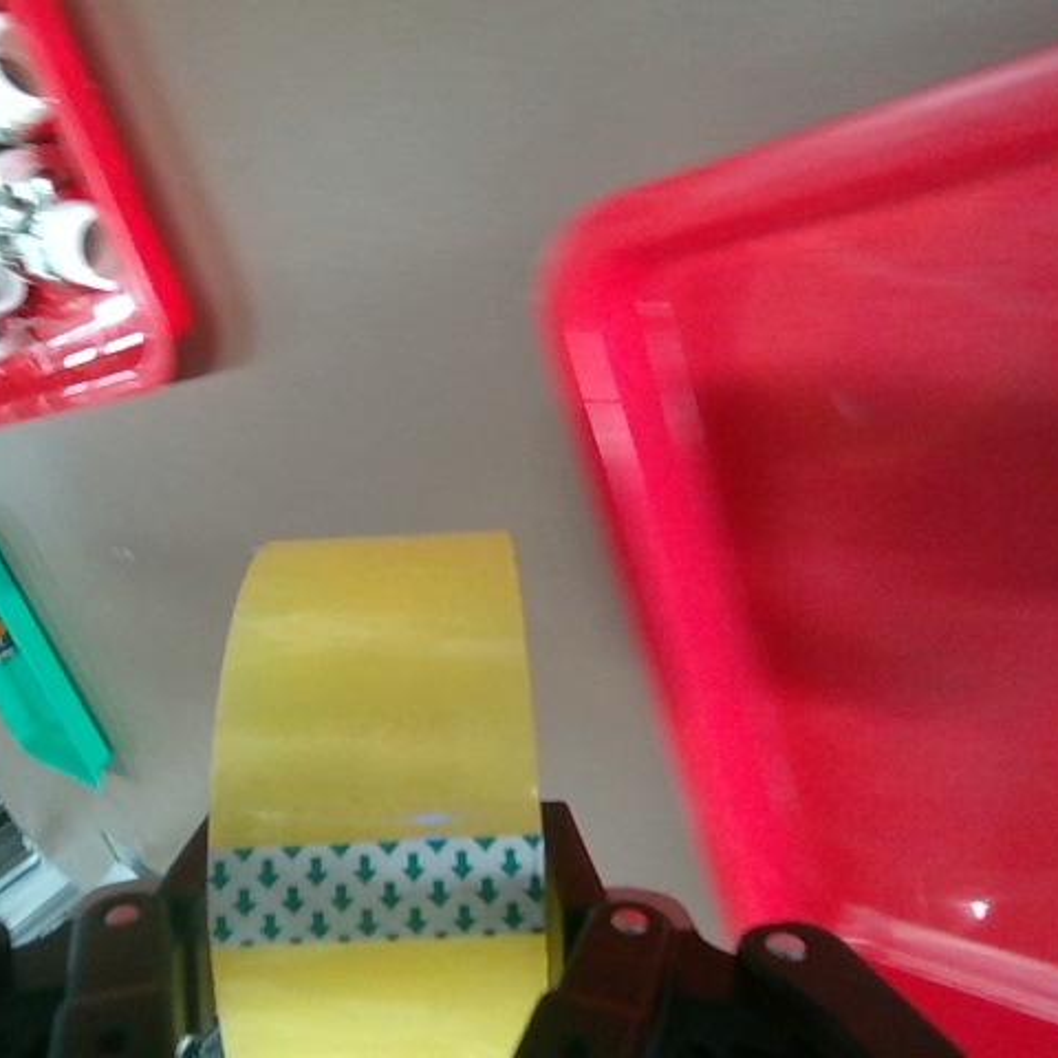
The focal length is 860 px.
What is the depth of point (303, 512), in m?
0.459
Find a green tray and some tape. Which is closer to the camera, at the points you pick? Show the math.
Green tray: at (34, 693), depth ≈ 98.0 cm
Tape: at (375, 893), depth ≈ 12.6 cm
Compare the depths: 12.6 < 98.0
Closer: tape
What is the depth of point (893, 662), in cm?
27.3
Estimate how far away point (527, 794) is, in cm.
12.8
